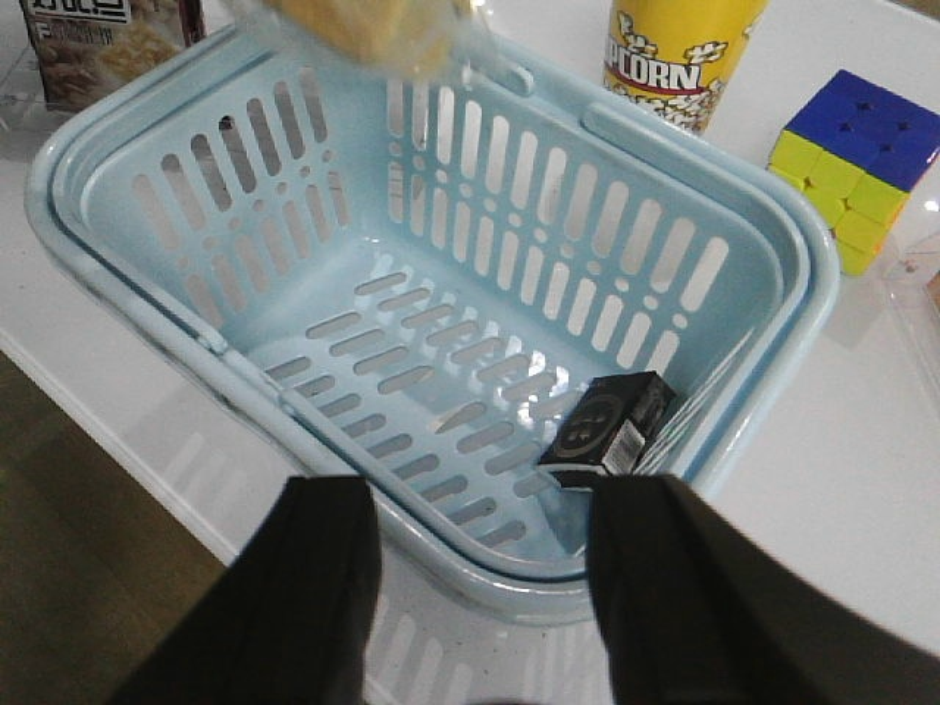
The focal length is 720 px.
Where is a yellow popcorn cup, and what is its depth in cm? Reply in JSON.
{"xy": [683, 44], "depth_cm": 49.0}
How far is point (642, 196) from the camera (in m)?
0.359
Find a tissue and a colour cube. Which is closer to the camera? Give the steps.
Tissue: at (610, 426), depth ≈ 39.8 cm
Colour cube: at (859, 154), depth ≈ 47.4 cm
Compare the depths: 39.8 < 47.4
Closer: tissue
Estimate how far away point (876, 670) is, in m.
0.067
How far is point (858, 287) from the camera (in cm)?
53.2
